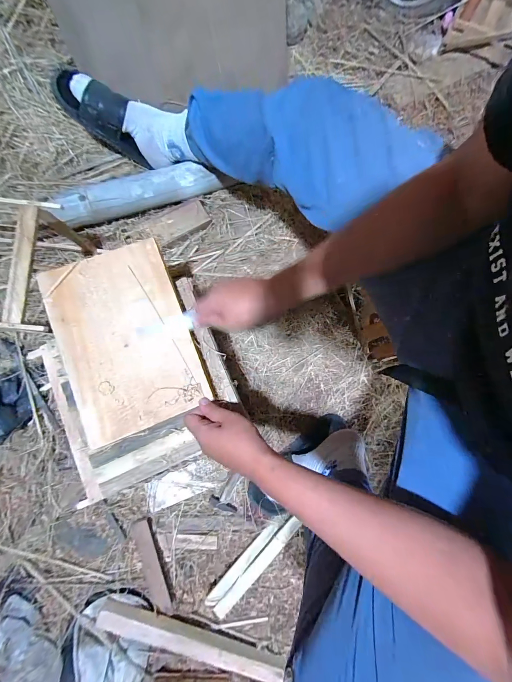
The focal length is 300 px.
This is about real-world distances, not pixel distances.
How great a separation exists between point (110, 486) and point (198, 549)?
14.00 inches

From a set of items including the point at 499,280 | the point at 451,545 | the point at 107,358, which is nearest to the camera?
the point at 499,280

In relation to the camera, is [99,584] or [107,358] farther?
[99,584]

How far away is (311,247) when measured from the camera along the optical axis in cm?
76.9

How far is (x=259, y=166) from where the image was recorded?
0.528 m

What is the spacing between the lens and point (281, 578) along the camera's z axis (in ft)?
2.251

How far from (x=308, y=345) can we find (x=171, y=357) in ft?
1.207

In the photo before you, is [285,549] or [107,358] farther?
[285,549]

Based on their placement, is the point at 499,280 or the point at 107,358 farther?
the point at 107,358

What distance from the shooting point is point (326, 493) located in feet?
1.032

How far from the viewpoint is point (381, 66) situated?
874mm

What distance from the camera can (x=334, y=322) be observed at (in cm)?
75.2

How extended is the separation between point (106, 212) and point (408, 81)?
36.43 inches

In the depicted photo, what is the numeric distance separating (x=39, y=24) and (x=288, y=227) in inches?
30.30

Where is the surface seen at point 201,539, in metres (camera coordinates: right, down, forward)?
(-0.127, 0.459, 0.689)

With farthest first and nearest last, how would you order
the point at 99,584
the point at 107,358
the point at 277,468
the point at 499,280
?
the point at 99,584 > the point at 107,358 > the point at 277,468 > the point at 499,280

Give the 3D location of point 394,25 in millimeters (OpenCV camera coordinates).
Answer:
(421, -964, 909)

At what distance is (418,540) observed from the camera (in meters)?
0.266

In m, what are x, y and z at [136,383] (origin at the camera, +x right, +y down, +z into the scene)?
(-0.181, 0.065, 0.451)

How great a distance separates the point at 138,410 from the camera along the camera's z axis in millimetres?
442

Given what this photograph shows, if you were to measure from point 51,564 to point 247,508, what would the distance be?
17.33 inches

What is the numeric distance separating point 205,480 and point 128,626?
322mm

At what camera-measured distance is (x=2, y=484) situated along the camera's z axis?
0.678 metres
